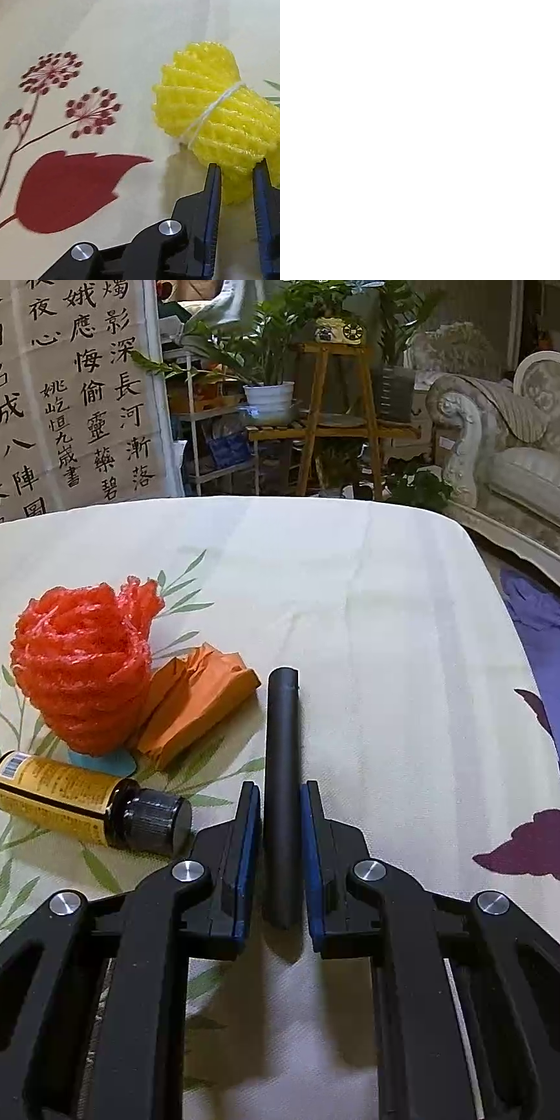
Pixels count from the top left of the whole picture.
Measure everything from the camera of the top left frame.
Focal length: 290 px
Work out which of point [162, 109] and the floral tablecloth at [91, 30] is closer to the camera. -> point [162, 109]
Is point [51, 38] or point [184, 113] the nearer one? -> point [184, 113]
For this image, determine the depth of point [198, 95]. A rough figure will do. -> 13 cm
Who's closer to the camera, point [68, 165] or point [109, 37]? -> point [68, 165]
Using depth, how far is the floral tablecloth at [91, 30] from point [198, 95]? A rough figure will do. -> 18 cm
Estimate, in the real 3D scene, the distance from point [184, 113] to point [68, 165]. A rough figure will do. -> 8 cm
Guess how far point [93, 192] is from the lens. A rough figure will do. -> 16 cm
